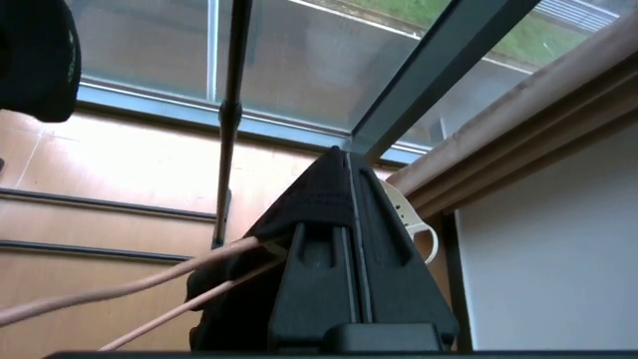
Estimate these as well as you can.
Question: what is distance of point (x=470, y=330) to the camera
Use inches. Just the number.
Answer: 48.2

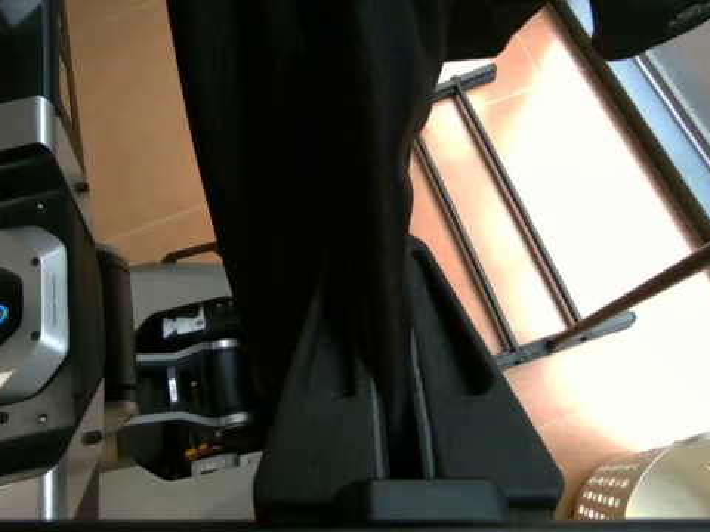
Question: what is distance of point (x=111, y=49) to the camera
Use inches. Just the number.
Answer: 59.1

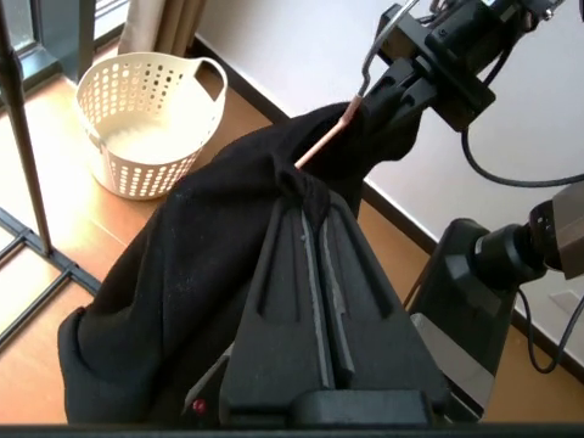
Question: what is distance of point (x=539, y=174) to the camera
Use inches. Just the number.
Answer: 52.2

